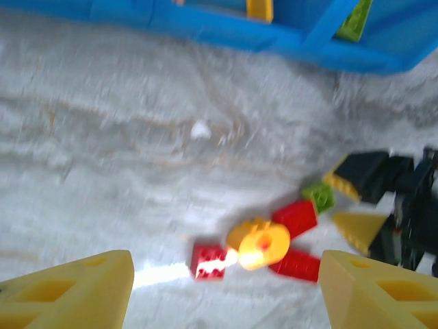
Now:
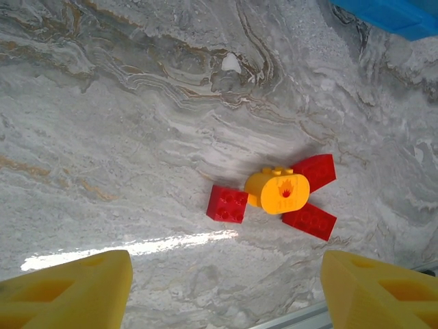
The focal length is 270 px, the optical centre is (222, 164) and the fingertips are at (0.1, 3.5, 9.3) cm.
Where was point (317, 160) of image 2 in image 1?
[297, 207]
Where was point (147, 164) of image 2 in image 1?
[128, 234]
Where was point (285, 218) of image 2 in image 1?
[269, 266]
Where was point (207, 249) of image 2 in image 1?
[194, 305]
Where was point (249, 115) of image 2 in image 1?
[223, 173]
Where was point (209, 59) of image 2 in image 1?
[178, 130]
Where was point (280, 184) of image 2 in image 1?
[257, 238]
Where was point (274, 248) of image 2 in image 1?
[263, 295]
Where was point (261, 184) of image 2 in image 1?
[239, 239]
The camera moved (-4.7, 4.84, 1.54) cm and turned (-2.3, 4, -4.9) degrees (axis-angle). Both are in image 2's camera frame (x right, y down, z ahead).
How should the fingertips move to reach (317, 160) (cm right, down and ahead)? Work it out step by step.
Match in image 1: (297, 207)
Lens distortion: small
With the camera's turn undone = (297, 207) rotated by (2.3, -4, 4.9) degrees = (273, 201)
Shift in x = 273 − 317 = -44 px
Pixels from centre = 273 − 222 = 51 px
Depth = (focal length × move right − pixels from centre × move ahead) / shift = (270 × (-4.7) − 51 × 1.54) / (-44) = (-1269 − 78.54) / (-44) = -1347.54 / (-44) = 30.6 cm
Right of the camera = (x − centre x) × depth / focal length = (317 − 222) × 30.6 / 270 = 10.8 cm
Down from the camera = (y − centre y) × depth / focal length = (160 − 164) × 30.6 / 270 = -0.5 cm
From the fingertips = (right, down, depth) − fingertips = (10.8, -0.5, 30.6) − (0.1, 3.5, 9.3) = (10.7, -4.0, 21.3) cm
Would the fingertips close on that exact spot? no
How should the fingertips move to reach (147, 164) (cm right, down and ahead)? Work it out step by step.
Match in image 1: (128, 234)
Lens distortion: small
With the camera's turn undone = (128, 234) rotated by (2.3, -4, 4.9) degrees = (102, 215)
Shift in y = 215 − 164 = 51 px
Pixels from centre = 215 − 164 = 51 px
Depth = (focal length × move down − pixels from centre × move ahead) / shift = (270 × 4.84 − 51 × 1.54) / 51 = (1306.8 − 78.54) / 51 = 1228.26 / 51 = 24.1 cm
Right of the camera = (x − centre x) × depth / focal length = (147 − 222) × 24.1 / 270 = -6.7 cm
Down from the camera = (y − centre y) × depth / focal length = (164 − 164) × 24.1 / 270 = 0.0 cm
From the fingertips = (right, down, depth) − fingertips = (-6.7, 0.0, 24.1) − (0.1, 3.5, 9.3) = (-6.8, -3.5, 14.8) cm
Would the fingertips close on that exact spot? no
